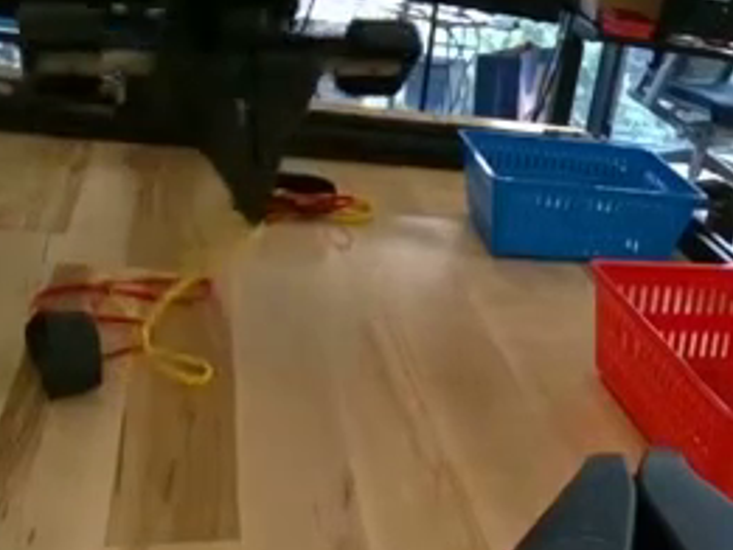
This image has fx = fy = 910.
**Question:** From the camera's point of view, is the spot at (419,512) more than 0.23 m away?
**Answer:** yep

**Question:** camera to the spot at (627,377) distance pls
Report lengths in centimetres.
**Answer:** 42.1

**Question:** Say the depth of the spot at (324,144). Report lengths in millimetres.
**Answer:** 751

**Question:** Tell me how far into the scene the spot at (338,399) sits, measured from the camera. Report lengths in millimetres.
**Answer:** 419

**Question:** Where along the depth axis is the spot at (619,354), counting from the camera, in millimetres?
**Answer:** 430

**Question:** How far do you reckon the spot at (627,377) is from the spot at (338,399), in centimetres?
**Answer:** 13.6

